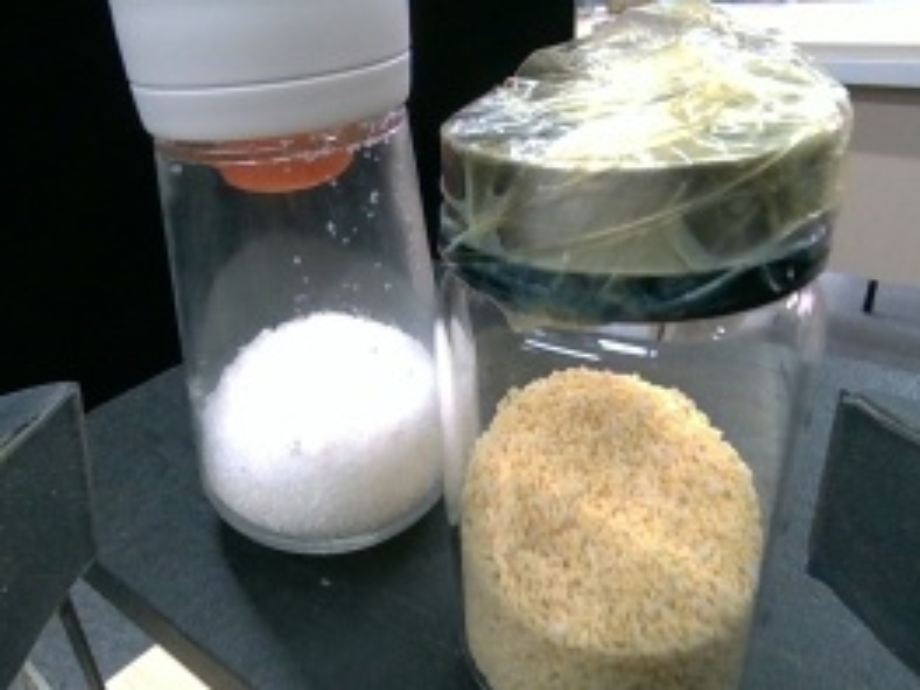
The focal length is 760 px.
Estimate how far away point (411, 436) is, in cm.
17.5
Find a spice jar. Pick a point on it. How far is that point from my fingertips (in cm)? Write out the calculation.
Where the fingertips would meet: pixel (436, 401), depth ≈ 11.2 cm
Spice jar: pixel (641, 166), depth ≈ 8.8 cm
Ahead = object depth - fingertip depth = 8.8 - 11.2 = -2.4 cm
Right of the fingertips ≈ 2.2 cm
Down from the fingertips ≈ -2.9 cm
Total distance = sqrt(ahead^2 + right^2 + down^2) = sqrt((-2.4)^2 + 2.2^2 + (-2.9)^2) = 4.4 cm
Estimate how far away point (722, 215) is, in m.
0.089
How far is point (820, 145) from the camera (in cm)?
9.0
